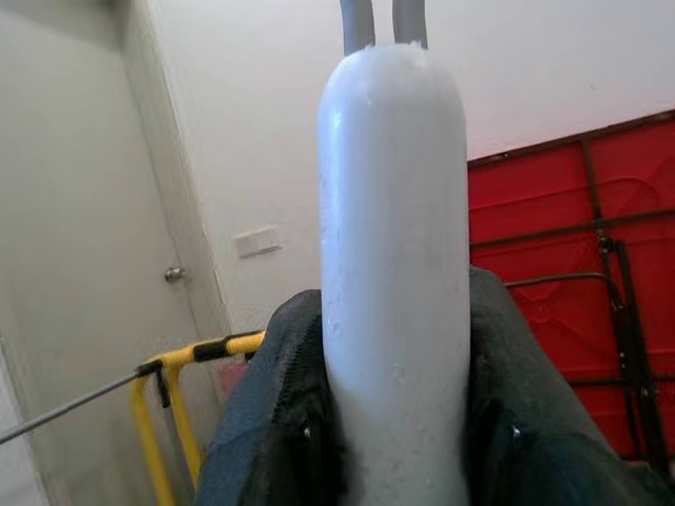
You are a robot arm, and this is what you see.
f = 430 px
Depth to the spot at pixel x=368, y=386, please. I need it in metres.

0.062 metres.

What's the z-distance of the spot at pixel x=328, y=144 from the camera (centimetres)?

6.7 centimetres.

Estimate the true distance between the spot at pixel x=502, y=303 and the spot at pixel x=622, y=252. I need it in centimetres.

111.5 centimetres.

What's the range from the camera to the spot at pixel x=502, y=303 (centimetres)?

7.7 centimetres.

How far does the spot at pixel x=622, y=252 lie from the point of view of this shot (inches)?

39.1 inches.

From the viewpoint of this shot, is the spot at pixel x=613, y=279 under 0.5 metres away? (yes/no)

No.

